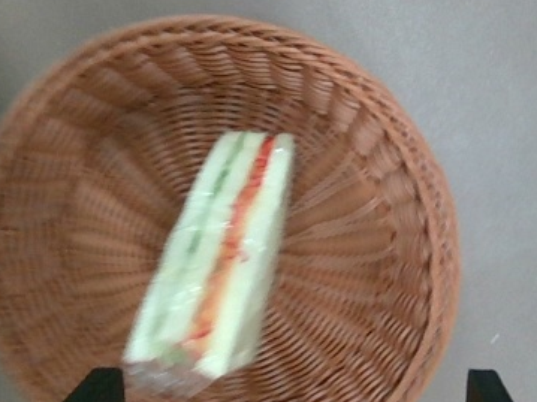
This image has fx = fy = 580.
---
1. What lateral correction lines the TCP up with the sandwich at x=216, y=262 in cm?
5 cm to the left
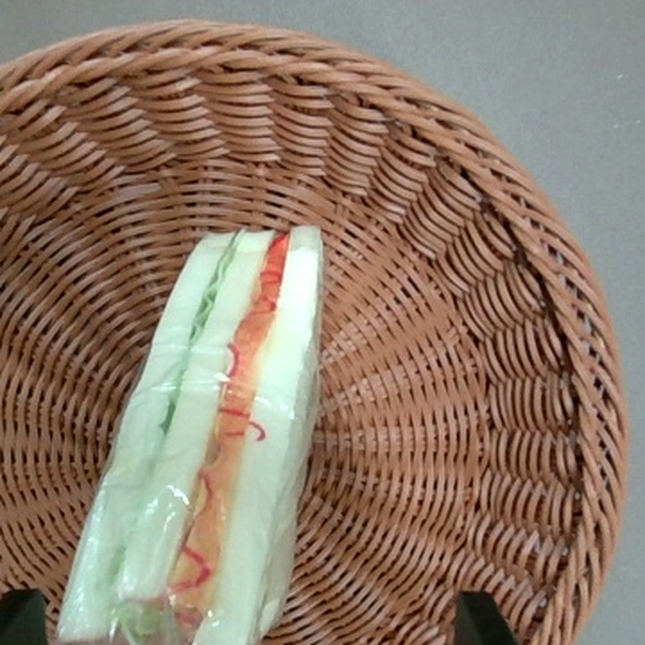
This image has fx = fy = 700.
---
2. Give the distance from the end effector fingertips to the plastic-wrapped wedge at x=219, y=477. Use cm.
4 cm
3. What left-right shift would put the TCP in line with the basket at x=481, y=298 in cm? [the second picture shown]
8 cm to the right
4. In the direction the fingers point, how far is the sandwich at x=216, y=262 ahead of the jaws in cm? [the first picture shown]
14 cm
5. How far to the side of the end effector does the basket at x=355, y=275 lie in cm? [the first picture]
2 cm to the right
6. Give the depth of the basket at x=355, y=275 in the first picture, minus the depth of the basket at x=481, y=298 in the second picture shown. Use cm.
12 cm
